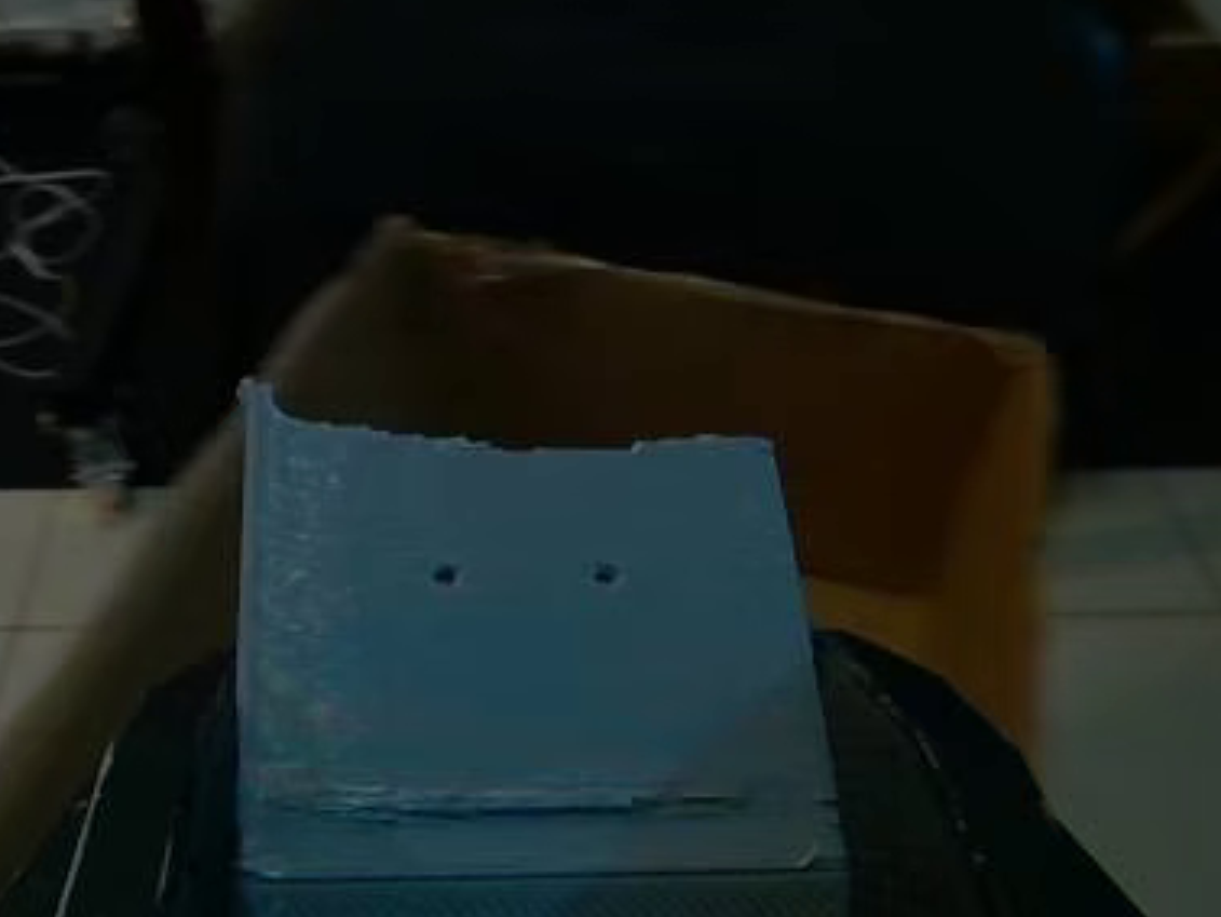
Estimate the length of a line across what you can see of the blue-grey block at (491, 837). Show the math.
True size ~ 3.8 cm
Endpoints: (244, 837), (837, 837)
Size in the image = 837 - 244 = 593 px
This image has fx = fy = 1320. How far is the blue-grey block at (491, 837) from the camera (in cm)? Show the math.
Distance = focal length * true size / size in the image = 1320 * 3.8 / 593 = 8.5 cm
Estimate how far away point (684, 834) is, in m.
0.09
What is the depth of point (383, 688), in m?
0.09
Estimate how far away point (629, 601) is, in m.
0.10
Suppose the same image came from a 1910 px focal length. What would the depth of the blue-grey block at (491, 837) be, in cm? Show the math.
Distance = focal length * true size / size in the image = 1910 * 3.8 / 593 = 12.2 cm
